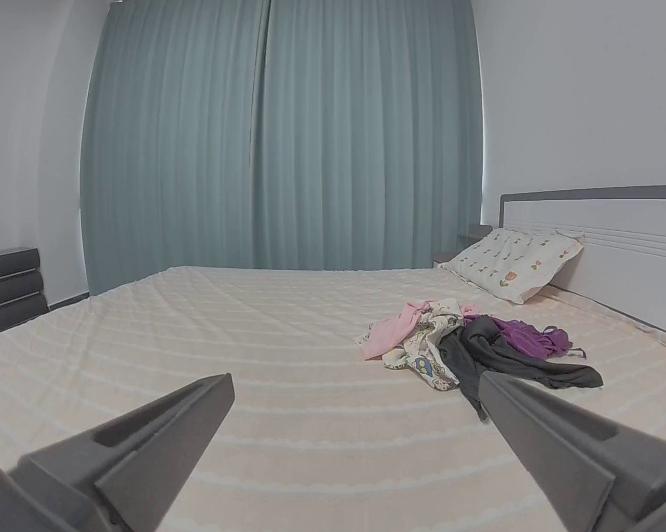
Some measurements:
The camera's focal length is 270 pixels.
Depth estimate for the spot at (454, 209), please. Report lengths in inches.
70.9 in

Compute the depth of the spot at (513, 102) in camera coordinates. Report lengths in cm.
120.1 cm

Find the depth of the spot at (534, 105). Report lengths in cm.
102.1 cm

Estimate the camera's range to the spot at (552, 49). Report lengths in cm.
78.7 cm

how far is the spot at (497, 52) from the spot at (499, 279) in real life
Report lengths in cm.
152.1 cm

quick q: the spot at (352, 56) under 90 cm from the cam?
no

